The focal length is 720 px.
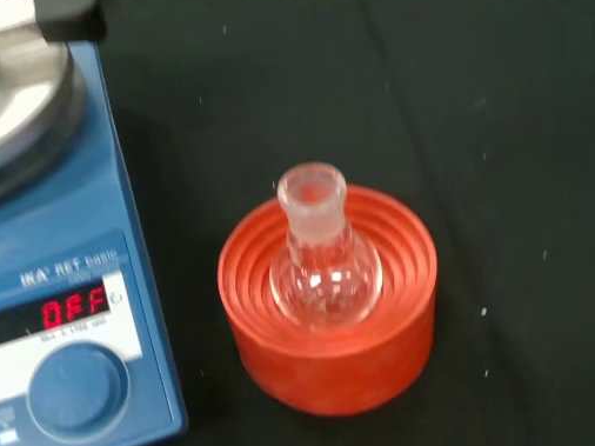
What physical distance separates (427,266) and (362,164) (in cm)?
12.0

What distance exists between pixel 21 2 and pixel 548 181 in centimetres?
28.4

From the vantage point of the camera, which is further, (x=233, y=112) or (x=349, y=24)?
(x=349, y=24)

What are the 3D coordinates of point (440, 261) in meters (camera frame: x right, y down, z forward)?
(0.072, 0.020, 0.363)

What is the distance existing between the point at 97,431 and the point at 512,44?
0.345 m

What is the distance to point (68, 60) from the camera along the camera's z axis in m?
0.356

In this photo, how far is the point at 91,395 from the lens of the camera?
0.283 metres

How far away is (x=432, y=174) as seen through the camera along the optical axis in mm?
402

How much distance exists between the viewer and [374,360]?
0.286m

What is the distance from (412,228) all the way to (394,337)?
0.057 metres

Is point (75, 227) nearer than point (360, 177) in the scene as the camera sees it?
Yes

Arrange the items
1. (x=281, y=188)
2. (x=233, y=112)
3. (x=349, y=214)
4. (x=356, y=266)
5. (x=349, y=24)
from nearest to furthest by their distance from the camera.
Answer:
(x=281, y=188) < (x=356, y=266) < (x=349, y=214) < (x=233, y=112) < (x=349, y=24)

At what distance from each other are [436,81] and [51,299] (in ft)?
0.880

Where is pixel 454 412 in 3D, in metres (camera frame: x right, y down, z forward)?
(0.067, 0.082, 0.311)

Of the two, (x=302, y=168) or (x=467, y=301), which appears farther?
(x=467, y=301)

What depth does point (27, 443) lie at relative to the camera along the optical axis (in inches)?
11.33

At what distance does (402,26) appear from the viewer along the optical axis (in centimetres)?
49.1

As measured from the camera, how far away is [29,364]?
0.298 metres

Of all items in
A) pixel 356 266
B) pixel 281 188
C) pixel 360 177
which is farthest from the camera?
pixel 360 177

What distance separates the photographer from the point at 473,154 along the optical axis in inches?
16.09

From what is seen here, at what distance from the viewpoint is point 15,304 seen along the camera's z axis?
0.309 m

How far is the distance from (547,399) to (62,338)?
0.682 ft

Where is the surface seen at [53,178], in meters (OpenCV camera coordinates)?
(-0.117, -0.021, 0.343)
